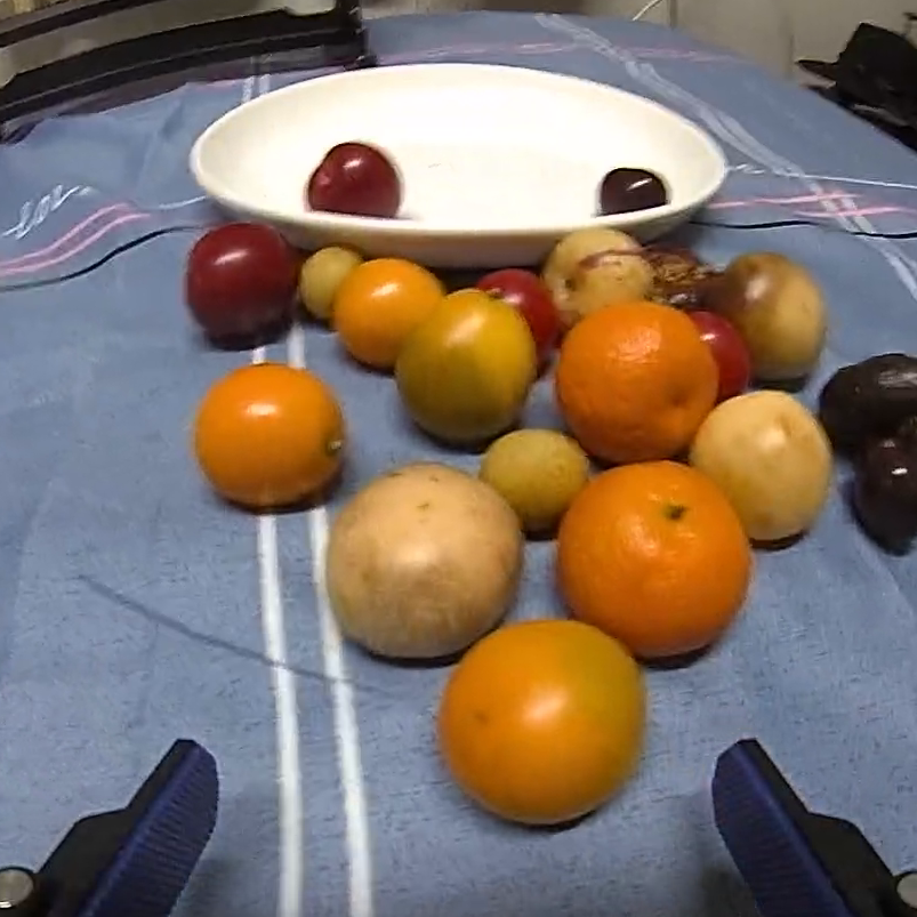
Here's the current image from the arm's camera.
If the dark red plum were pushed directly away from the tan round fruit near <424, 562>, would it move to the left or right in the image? left
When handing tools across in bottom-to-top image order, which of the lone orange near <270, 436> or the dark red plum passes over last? the dark red plum
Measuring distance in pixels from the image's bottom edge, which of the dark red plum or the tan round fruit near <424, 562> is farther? the dark red plum
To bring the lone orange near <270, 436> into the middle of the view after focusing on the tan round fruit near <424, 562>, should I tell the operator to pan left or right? left
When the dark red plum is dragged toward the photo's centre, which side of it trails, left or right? left
